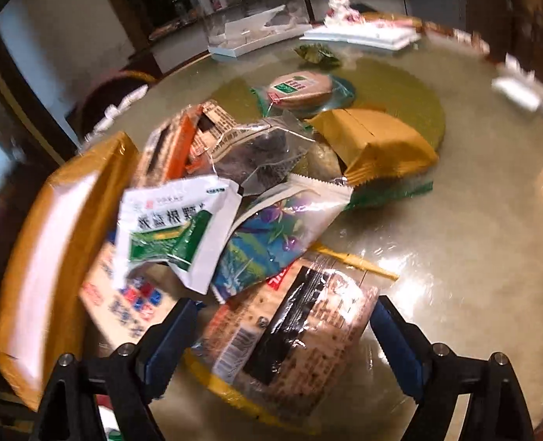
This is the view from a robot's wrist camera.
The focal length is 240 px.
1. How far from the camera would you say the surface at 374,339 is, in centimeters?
14.5 cm
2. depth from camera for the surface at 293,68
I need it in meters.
0.346 m
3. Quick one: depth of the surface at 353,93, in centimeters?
25.8 cm
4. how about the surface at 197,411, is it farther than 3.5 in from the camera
yep
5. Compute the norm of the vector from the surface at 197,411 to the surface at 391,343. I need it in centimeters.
16.6 cm
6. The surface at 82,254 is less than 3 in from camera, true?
nope
